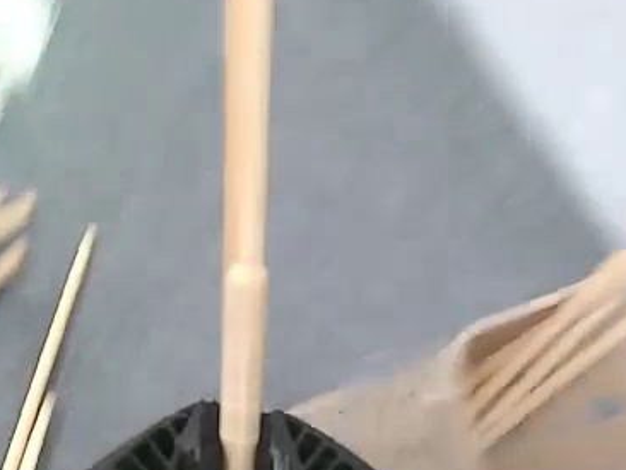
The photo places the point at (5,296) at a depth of 33.3 centimetres.
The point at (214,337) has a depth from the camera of 36.2 centimetres.
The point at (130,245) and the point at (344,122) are 14.3 centimetres apart.
